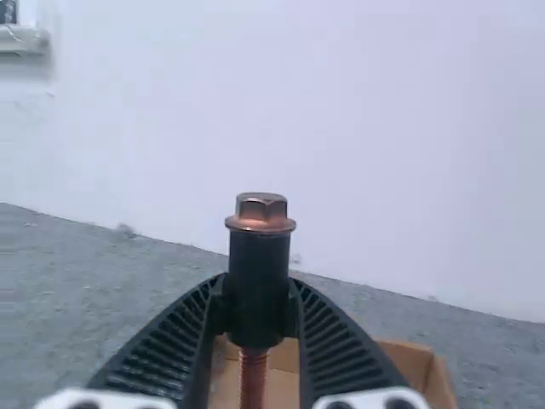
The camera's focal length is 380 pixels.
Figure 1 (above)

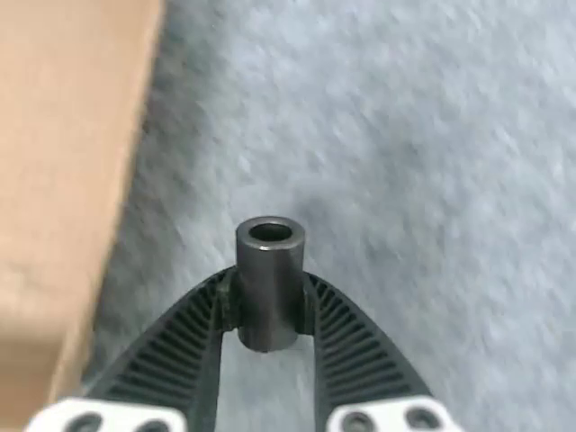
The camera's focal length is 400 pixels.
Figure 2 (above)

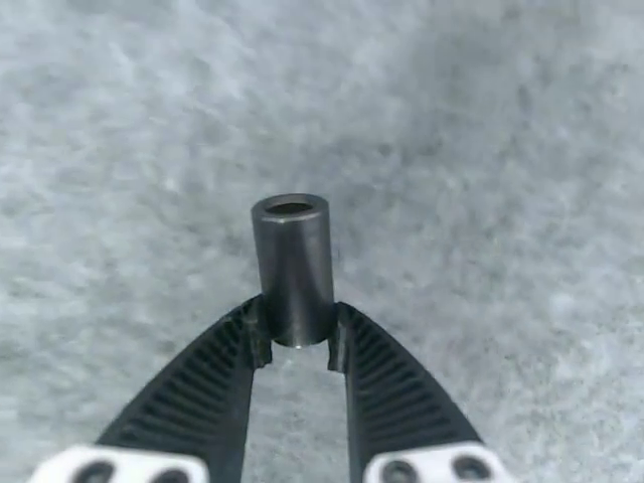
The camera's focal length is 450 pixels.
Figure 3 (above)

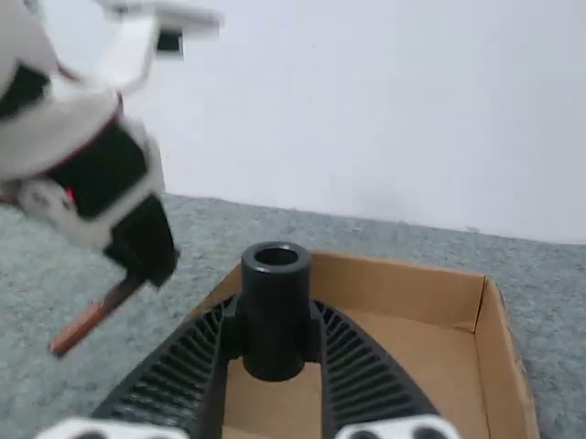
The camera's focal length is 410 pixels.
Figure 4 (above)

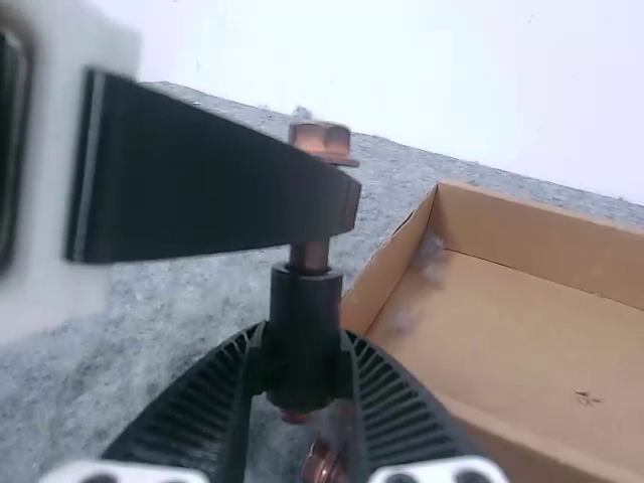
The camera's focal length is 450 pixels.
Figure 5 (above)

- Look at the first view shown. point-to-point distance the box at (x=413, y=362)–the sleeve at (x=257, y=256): 19.6 cm
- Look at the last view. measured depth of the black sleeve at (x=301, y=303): 10.5 cm
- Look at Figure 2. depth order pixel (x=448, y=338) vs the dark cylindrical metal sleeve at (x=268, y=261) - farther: pixel (x=448, y=338)
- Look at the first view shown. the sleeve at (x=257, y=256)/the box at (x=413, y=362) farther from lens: the box
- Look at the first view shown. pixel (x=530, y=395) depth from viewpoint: 27.9 cm
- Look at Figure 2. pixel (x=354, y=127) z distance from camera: 17.7 cm
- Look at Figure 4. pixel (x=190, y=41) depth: 46.1 cm
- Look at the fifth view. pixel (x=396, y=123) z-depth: 47.4 cm
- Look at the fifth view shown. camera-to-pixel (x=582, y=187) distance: 39.5 cm
